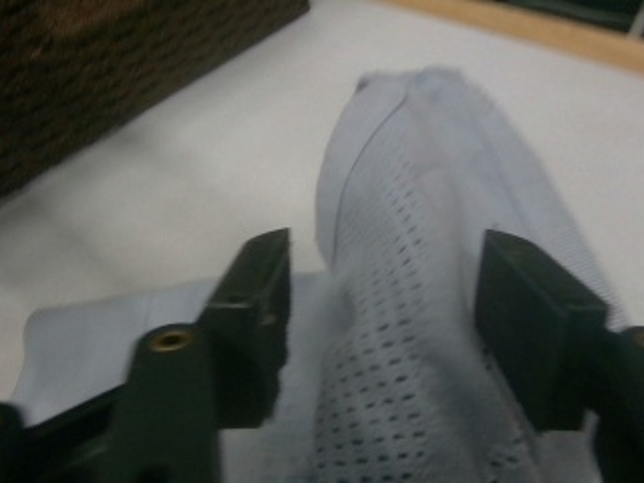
> quick check: the surface at (526, 21) or the surface at (81, 353) closer to cam?
The surface at (81, 353), I think.
> quick check: the surface at (411, 149) or the surface at (268, 371) closer to cam?
The surface at (268, 371), I think.
> quick check: the surface at (270, 455) or the surface at (27, 230) closer to cam?
The surface at (270, 455), I think.
